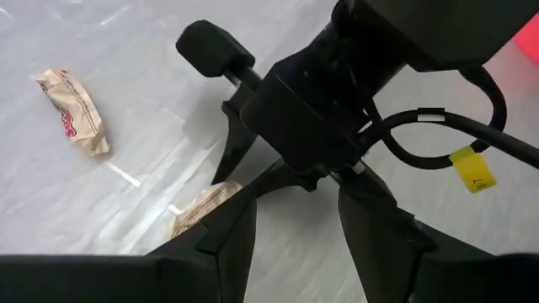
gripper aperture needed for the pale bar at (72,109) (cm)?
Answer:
2.6
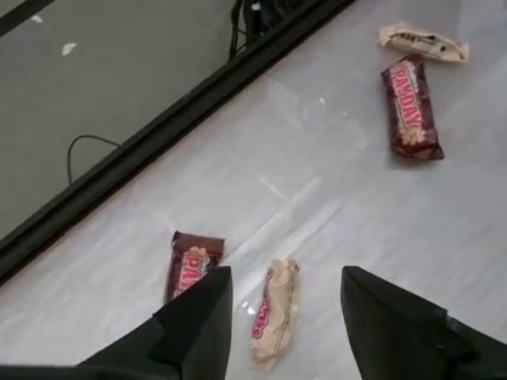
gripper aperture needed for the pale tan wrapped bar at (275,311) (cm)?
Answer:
2.4
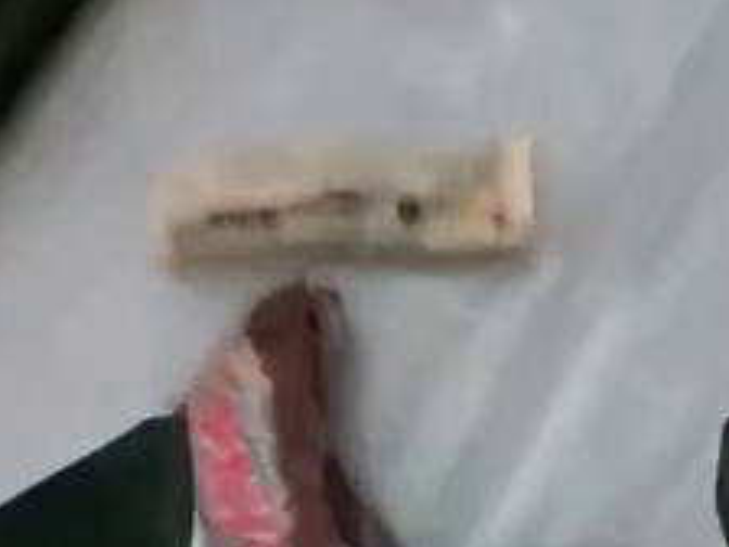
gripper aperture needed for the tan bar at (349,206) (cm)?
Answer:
2.2
